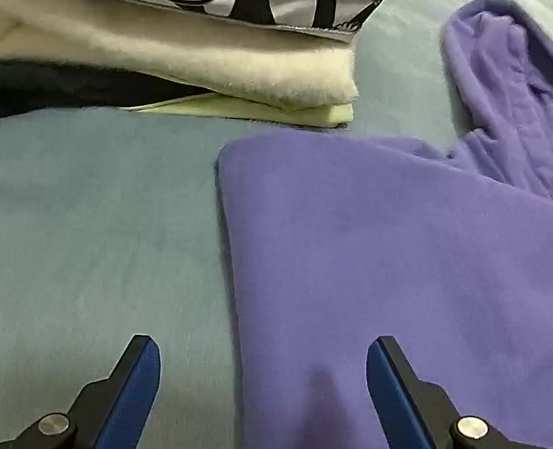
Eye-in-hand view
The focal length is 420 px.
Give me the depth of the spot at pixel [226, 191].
207 mm
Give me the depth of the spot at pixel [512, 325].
195 mm
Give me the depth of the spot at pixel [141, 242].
192 mm
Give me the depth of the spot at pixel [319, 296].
185 mm
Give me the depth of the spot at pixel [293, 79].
230 mm
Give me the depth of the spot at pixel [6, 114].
220 mm
